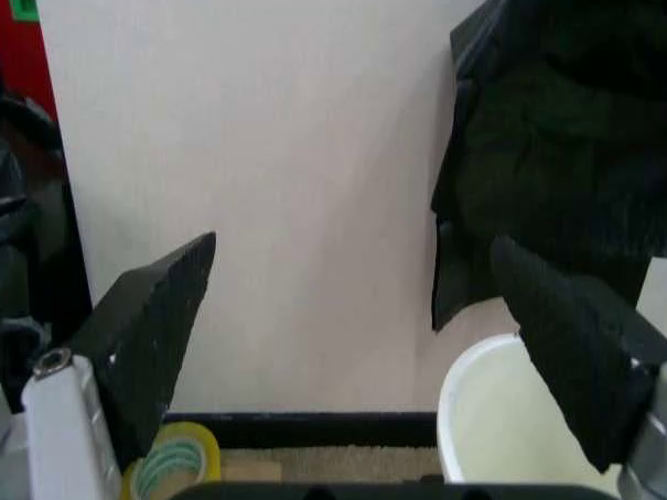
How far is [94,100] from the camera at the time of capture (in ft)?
1.408

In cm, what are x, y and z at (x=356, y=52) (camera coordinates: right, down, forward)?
(2.8, -17.9, 43.0)

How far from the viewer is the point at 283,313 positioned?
1.733 ft

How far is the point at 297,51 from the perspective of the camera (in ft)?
1.396

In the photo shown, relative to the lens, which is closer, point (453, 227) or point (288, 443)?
point (453, 227)

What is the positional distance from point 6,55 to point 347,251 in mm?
579

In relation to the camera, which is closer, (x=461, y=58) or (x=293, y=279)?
(x=461, y=58)

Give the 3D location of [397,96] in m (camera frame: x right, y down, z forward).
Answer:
(0.081, -0.144, 0.447)

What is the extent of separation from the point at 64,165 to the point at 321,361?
411 millimetres

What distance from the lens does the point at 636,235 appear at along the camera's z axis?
43.4cm

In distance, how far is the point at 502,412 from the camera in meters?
0.367

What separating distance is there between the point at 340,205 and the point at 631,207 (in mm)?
348

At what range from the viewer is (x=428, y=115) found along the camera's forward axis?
17.94 inches

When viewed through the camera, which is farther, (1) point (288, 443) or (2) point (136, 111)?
(1) point (288, 443)

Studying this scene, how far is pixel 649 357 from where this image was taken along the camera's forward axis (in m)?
0.073

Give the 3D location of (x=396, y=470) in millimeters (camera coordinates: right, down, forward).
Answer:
(101, 265, 573)

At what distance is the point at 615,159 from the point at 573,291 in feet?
1.382

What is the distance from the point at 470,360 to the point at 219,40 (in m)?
0.382

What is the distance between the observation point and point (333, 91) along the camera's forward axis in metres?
0.441

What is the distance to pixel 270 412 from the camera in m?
0.581

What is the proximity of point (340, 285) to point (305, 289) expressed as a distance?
0.050 m
